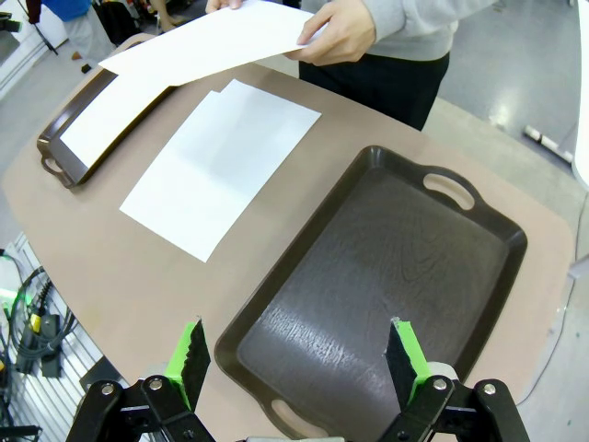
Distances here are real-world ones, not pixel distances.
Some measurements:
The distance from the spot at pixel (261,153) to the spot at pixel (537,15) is 331 cm.
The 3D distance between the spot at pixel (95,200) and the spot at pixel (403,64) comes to 66 cm.
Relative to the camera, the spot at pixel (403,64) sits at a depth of 58 cm.
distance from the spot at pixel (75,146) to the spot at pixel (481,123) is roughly 182 cm
